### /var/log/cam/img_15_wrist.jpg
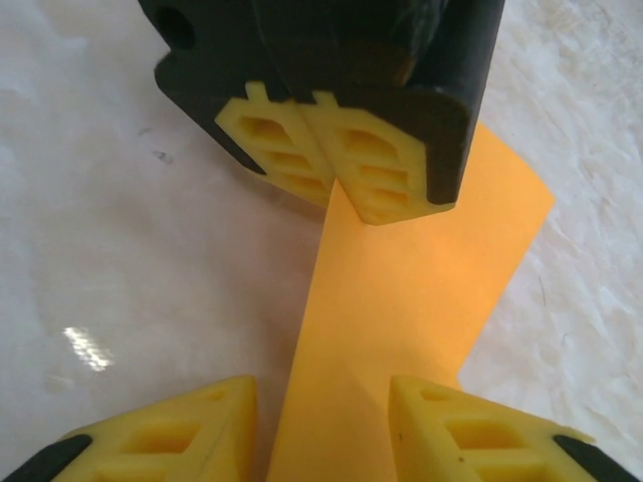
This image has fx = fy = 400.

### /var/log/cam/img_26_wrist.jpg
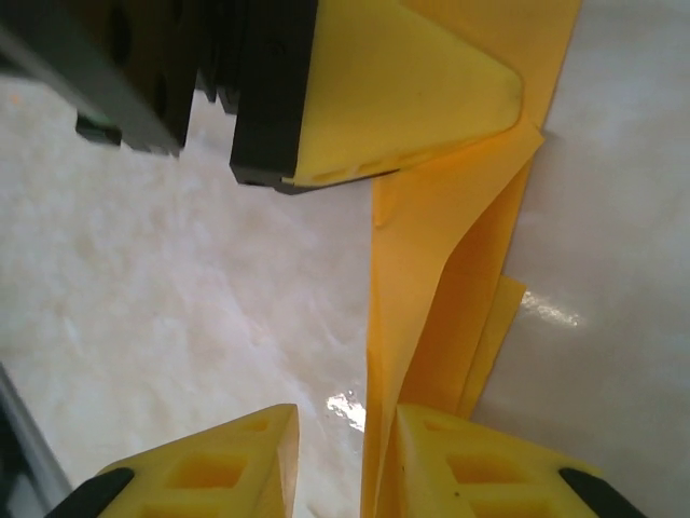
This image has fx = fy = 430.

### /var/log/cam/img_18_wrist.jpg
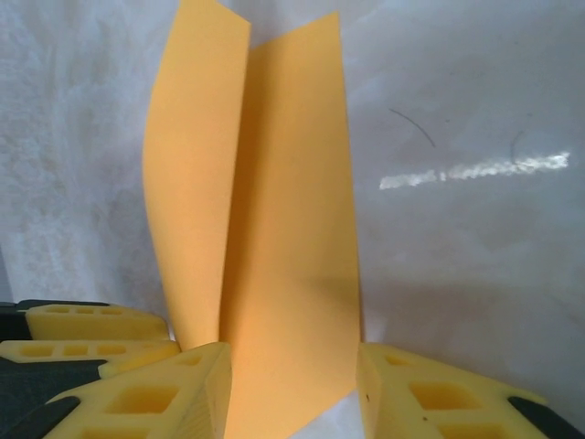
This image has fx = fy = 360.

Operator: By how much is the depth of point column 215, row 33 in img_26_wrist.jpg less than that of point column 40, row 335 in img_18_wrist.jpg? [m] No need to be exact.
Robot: 0.05 m
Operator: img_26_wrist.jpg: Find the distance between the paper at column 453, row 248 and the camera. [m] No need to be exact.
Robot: 0.11 m
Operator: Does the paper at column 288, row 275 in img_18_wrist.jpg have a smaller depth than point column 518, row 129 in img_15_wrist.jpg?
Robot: yes
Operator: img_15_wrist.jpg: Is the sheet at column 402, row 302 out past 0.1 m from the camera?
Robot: yes
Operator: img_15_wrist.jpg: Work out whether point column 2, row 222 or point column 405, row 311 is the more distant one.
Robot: point column 405, row 311
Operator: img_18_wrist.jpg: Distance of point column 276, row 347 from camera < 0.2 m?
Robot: yes
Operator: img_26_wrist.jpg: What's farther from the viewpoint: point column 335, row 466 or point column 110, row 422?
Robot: point column 110, row 422
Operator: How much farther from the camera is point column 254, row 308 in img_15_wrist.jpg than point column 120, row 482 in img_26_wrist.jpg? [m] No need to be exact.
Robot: 0.05 m
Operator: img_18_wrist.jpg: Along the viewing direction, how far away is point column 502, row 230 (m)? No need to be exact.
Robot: 0.07 m
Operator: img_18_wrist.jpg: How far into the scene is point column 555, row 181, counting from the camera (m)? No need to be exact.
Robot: 0.06 m
